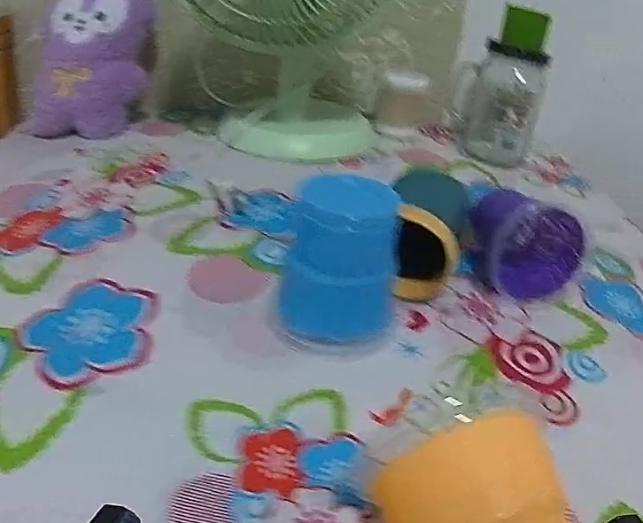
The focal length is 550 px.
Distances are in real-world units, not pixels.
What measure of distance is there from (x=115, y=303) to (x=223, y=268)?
7.6 centimetres

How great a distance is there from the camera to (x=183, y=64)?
643 millimetres

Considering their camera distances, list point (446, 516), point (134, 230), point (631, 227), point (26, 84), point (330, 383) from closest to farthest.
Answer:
1. point (446, 516)
2. point (330, 383)
3. point (134, 230)
4. point (631, 227)
5. point (26, 84)

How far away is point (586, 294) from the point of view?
0.378 m

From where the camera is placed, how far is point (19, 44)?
590mm

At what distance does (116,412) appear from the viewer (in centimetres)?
24.3

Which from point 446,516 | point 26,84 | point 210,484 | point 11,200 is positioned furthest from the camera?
point 26,84

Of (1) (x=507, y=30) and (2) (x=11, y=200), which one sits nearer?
(2) (x=11, y=200)

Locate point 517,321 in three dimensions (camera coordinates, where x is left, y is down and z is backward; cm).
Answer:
(-12.8, 3.7, -33.9)

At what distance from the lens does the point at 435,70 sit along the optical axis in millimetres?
677

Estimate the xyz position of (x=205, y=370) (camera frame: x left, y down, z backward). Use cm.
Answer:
(6.1, 5.5, -27.4)

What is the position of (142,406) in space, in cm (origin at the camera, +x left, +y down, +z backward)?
(8.8, 6.8, -24.8)

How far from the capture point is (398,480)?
0.555 feet

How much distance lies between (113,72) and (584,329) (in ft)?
1.716

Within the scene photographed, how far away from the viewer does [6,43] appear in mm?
561

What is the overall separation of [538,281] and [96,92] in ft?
1.577

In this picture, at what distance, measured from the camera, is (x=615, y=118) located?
28.41 inches

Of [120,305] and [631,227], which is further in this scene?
[631,227]

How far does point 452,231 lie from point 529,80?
0.324 meters

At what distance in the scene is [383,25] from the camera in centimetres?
64.2

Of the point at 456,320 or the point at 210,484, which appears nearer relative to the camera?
the point at 210,484

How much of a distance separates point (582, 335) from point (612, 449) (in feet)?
0.337

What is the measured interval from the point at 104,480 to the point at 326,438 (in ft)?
0.341
